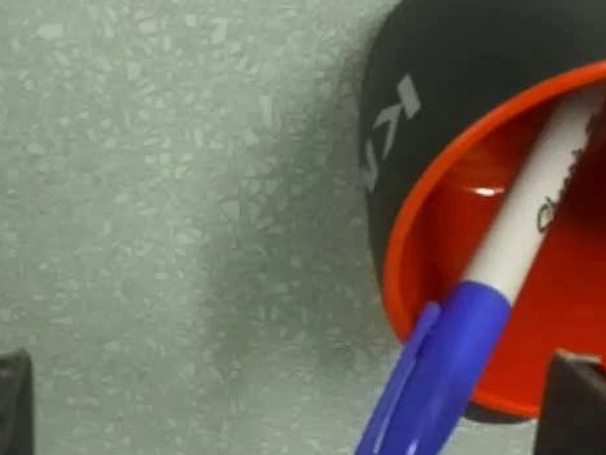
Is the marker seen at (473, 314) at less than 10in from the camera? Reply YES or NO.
YES
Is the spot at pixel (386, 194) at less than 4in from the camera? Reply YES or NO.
NO
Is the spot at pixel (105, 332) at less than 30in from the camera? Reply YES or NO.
YES
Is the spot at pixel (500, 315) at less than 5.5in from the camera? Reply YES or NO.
NO
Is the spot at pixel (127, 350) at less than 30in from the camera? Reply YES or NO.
YES
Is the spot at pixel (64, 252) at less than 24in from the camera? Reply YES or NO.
YES
